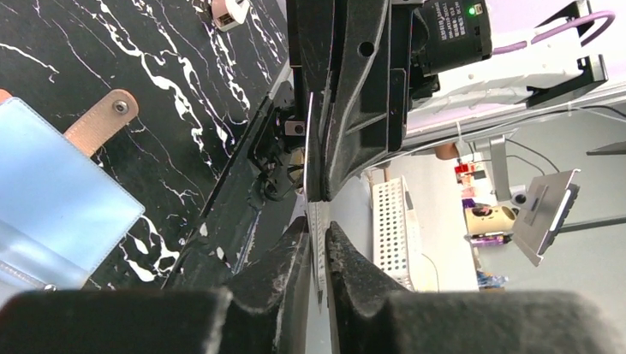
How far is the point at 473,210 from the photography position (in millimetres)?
2829

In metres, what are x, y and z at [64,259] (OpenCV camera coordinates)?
(-0.142, 0.047, 0.212)

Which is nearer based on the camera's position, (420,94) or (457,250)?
(420,94)

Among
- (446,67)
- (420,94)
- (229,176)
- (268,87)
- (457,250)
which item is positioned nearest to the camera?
(446,67)

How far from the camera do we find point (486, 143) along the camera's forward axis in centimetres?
79.4

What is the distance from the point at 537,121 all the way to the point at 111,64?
766mm

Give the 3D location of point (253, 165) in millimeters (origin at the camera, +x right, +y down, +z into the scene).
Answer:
(-72, -14, 455)

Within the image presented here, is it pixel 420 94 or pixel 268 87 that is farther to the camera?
pixel 268 87

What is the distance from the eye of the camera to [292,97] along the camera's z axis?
57.9cm

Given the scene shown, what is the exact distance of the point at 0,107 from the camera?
0.613 feet

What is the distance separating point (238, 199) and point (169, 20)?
19.3 centimetres

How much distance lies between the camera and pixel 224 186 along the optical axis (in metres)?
0.392

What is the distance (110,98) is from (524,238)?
85.5cm

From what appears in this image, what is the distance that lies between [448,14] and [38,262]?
0.984 feet

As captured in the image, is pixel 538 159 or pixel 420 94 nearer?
pixel 420 94

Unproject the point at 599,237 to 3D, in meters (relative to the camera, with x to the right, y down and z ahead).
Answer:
(2.152, 0.452, 2.685)

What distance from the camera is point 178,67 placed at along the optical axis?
0.362 meters

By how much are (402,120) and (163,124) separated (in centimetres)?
21.2

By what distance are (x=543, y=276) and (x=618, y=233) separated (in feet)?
2.272

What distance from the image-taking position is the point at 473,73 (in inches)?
14.79

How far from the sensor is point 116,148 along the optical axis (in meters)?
0.277

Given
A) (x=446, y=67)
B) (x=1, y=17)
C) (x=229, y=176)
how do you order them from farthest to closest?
(x=229, y=176), (x=446, y=67), (x=1, y=17)

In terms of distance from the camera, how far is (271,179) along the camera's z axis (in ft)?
1.543
